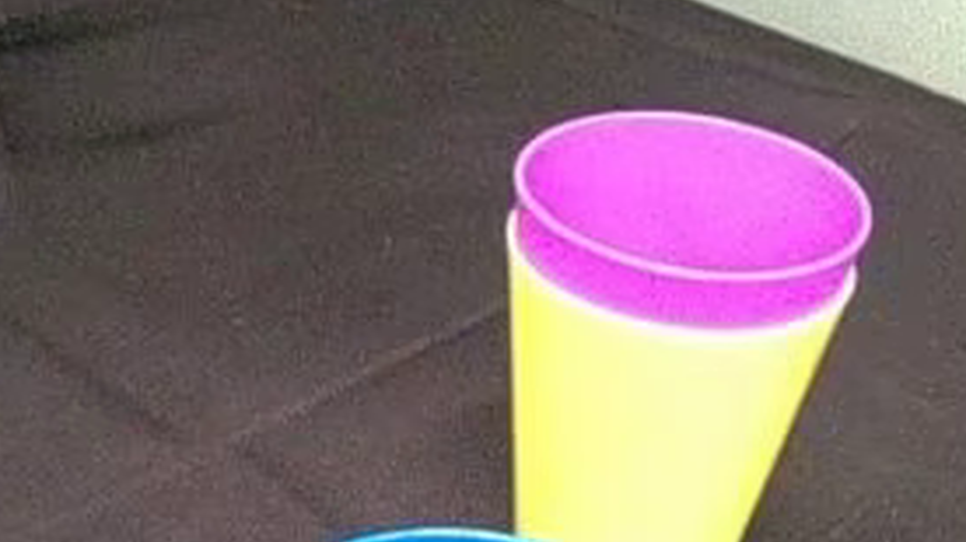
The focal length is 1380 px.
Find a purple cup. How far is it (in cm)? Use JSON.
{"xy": [677, 218], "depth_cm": 28.1}
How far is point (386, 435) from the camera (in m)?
0.340
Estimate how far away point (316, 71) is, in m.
0.515
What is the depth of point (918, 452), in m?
0.341
